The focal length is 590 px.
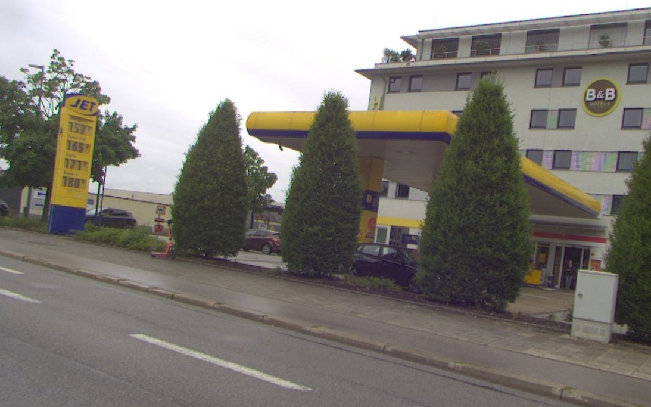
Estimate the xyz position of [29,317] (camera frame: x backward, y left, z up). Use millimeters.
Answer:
(-8323, 4026, -1509)

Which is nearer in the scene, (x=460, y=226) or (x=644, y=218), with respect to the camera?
(x=644, y=218)

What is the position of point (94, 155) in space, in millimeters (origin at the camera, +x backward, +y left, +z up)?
(-29488, 10963, 2117)

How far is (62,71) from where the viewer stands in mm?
30893

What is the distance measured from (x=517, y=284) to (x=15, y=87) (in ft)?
81.0

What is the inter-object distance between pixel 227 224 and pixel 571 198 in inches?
720

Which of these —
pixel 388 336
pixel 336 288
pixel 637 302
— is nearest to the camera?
pixel 388 336

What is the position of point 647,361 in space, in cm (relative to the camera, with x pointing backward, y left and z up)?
(-994, -579, -272)

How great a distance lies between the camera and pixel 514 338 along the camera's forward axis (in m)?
11.0

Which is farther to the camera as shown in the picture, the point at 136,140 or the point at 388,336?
the point at 136,140

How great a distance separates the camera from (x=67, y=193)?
86.3 feet

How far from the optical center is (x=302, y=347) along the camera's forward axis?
339 inches

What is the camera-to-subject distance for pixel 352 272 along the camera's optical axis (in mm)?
17767

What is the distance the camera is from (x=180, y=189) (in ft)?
67.9

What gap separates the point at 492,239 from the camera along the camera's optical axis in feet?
45.6

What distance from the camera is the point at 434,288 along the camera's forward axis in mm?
14611

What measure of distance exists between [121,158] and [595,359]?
2746cm

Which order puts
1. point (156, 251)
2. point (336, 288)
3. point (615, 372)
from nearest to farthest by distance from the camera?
1. point (615, 372)
2. point (336, 288)
3. point (156, 251)

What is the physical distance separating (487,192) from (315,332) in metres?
6.31

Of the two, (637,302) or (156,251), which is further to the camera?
(156,251)

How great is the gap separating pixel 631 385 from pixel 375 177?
53.2 feet

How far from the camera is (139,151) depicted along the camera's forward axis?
3135cm

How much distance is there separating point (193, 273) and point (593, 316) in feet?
34.0
